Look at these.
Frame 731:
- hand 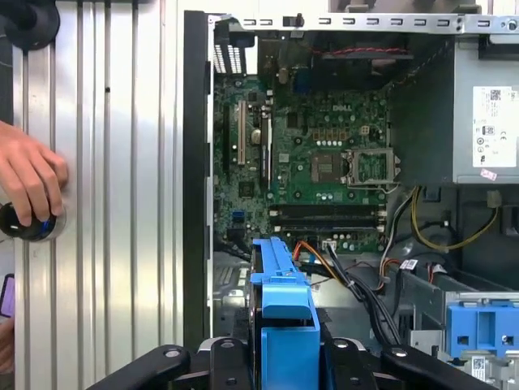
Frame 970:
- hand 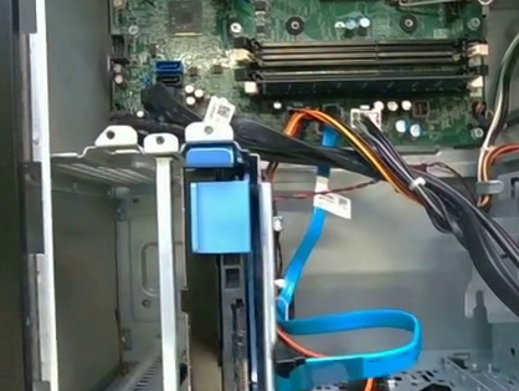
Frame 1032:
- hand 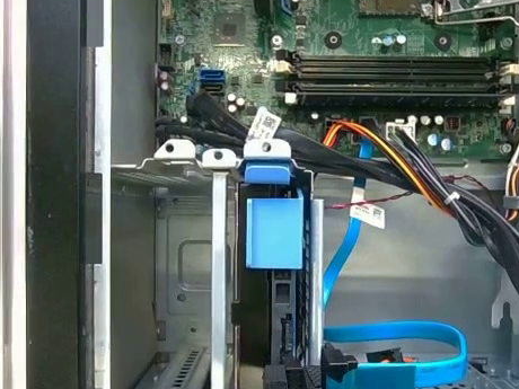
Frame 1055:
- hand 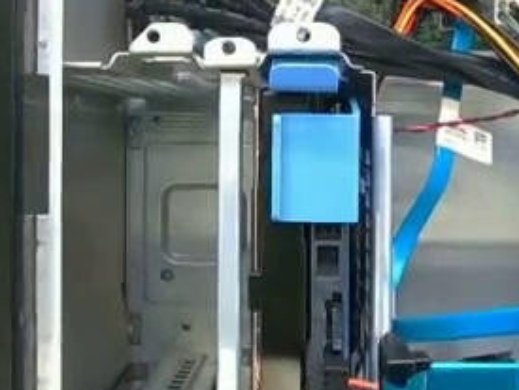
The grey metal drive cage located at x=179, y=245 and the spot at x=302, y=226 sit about 16.3 cm from each other.
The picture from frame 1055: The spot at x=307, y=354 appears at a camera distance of 18.8 cm.
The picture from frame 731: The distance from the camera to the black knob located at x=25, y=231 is 42.5 cm.
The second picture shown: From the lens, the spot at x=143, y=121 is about 27.6 cm away.
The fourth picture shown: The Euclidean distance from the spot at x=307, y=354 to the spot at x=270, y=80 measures 6.8 cm.
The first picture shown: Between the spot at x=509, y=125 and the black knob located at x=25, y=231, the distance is 57.8 cm.
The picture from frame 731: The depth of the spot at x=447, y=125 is 32.0 cm.
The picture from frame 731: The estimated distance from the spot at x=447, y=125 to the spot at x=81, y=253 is 50.0 cm.
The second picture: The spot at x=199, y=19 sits 32.9 cm from the camera.
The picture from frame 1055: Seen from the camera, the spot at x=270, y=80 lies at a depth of 17.6 cm.
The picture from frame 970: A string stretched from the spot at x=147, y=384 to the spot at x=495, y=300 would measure 20.3 cm.
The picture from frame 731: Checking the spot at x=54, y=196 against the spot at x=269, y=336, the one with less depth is the spot at x=269, y=336.
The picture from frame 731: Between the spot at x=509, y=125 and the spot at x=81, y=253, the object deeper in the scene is the spot at x=81, y=253.
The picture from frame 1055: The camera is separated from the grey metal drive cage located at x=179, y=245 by 34.1 cm.
